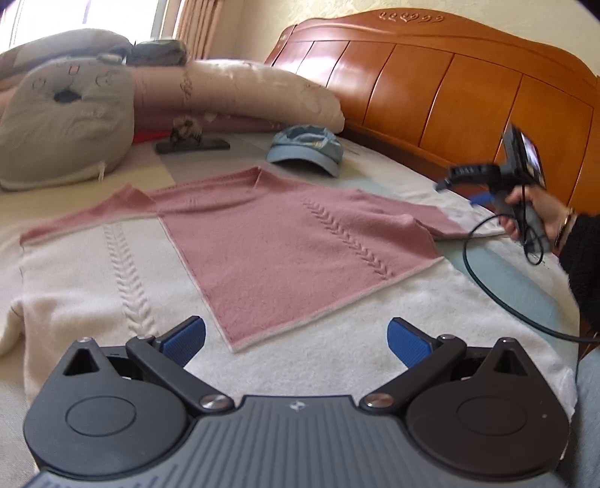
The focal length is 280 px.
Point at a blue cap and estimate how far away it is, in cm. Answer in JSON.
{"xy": [306, 148], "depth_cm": 54.0}
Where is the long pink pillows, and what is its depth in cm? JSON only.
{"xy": [240, 94], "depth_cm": 65.3}
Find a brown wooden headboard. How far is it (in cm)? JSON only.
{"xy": [443, 86], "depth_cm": 69.8}
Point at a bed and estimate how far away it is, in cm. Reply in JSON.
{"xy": [405, 176], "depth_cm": 68.0}
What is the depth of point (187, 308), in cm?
18.9
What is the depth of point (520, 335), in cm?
22.0
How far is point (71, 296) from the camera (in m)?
0.161
